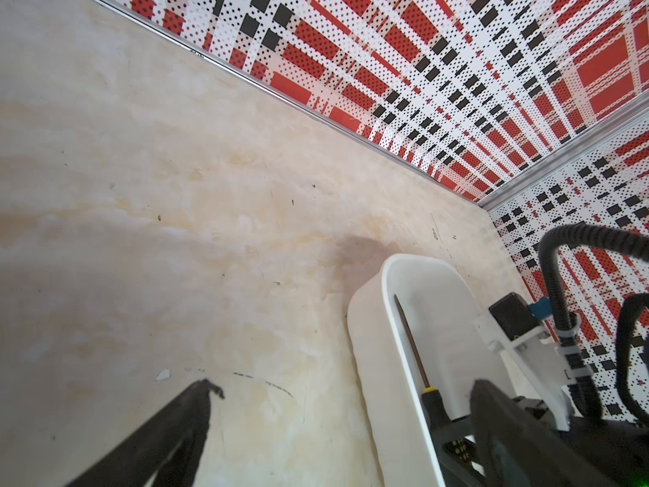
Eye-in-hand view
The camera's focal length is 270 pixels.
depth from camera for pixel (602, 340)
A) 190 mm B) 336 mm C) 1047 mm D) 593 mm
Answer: D) 593 mm
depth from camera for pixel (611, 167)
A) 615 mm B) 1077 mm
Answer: A) 615 mm
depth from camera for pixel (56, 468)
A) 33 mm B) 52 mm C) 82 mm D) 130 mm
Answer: D) 130 mm
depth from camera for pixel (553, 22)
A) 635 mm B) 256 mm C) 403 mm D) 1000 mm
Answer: C) 403 mm
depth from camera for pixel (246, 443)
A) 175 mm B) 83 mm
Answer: A) 175 mm
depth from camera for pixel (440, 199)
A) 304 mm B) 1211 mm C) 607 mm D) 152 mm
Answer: C) 607 mm
